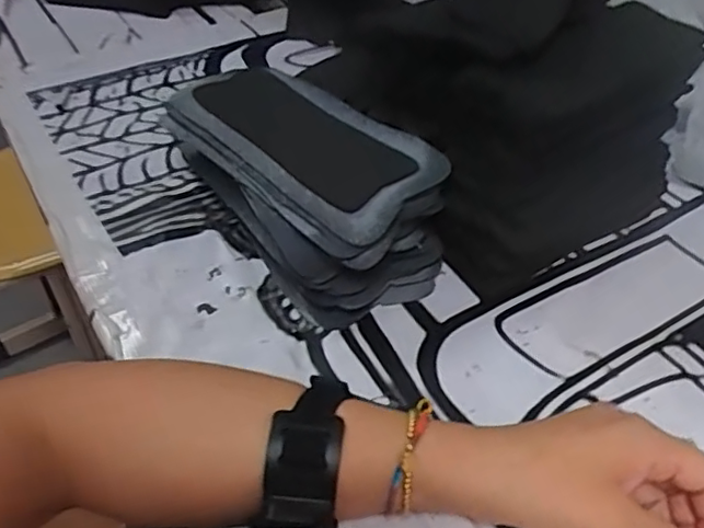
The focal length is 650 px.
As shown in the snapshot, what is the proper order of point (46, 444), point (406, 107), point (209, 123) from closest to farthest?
point (46, 444) → point (406, 107) → point (209, 123)

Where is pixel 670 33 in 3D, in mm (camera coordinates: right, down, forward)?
(213, -154, 428)

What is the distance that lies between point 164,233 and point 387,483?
29.6 cm

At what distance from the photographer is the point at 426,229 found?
462mm

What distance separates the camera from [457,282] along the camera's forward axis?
0.480 m

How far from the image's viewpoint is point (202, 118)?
1.713 ft

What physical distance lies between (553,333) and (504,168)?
0.389 ft

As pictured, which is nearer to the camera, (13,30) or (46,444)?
(46,444)

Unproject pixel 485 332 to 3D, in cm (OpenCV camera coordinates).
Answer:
(9.2, 4.7, 44.6)

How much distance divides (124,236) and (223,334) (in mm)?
143

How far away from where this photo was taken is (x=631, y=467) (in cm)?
30.4

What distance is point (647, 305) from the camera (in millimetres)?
465

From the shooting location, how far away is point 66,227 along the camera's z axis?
0.534m

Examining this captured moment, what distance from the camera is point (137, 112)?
674 mm

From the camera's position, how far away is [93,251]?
0.513 metres

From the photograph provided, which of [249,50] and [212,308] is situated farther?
[249,50]

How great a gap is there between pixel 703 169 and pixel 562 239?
17.5 cm

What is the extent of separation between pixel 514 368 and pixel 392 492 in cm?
14.5

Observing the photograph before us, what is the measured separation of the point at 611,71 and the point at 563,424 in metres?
0.230

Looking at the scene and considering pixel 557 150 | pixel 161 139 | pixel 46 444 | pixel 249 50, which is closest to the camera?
pixel 46 444

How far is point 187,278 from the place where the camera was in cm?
48.3

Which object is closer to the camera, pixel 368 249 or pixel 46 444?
pixel 46 444

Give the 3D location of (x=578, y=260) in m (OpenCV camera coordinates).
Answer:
(0.176, -0.003, 0.501)
